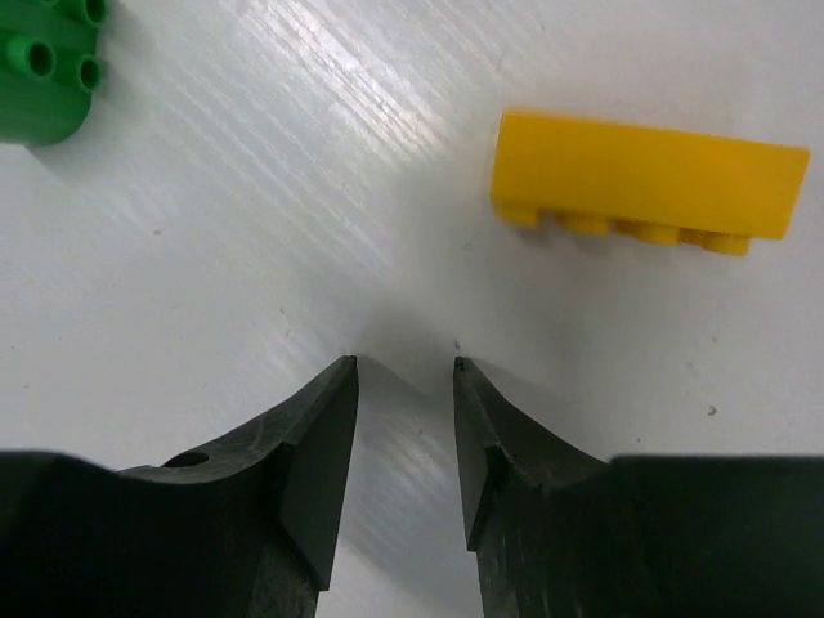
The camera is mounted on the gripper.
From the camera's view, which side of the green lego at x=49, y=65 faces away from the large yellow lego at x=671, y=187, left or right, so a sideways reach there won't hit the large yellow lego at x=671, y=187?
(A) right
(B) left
B
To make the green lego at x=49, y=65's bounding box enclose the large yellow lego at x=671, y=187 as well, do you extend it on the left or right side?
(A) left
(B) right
B
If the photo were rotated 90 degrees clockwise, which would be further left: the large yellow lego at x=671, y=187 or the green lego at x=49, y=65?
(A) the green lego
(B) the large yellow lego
B
